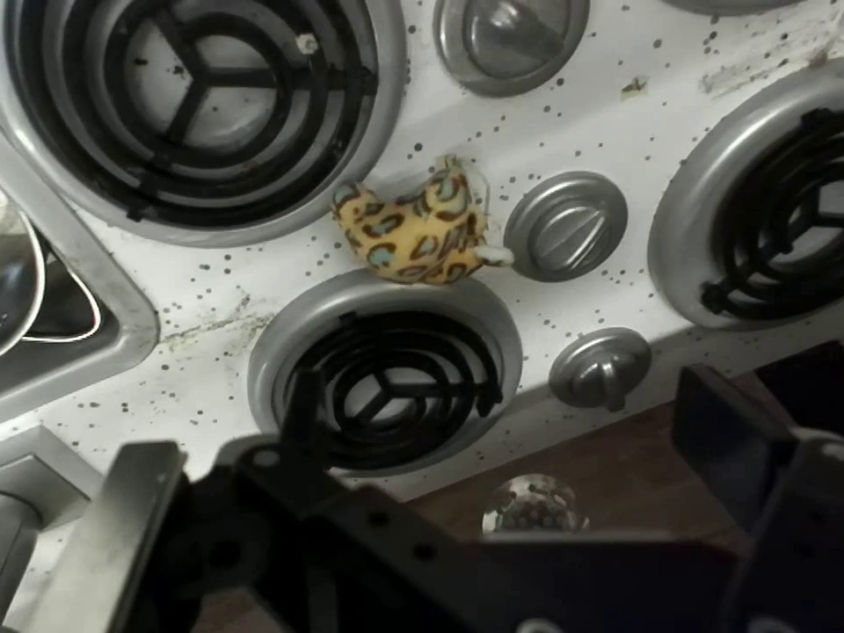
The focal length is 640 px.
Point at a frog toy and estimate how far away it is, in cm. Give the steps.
Location: (414, 236)
Edge pixels: (351, 247), (482, 209)
Size in pixels = √((482 - 351)² + (247 - 209)²) = 136 px
Physical size ≈ 4.8 cm
Distance from the camera = focal length × physical size / size in pixels = 640 × 4.8 / 136 = 22.6 cm
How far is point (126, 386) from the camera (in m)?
0.29
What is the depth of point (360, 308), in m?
0.27
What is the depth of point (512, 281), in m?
0.28
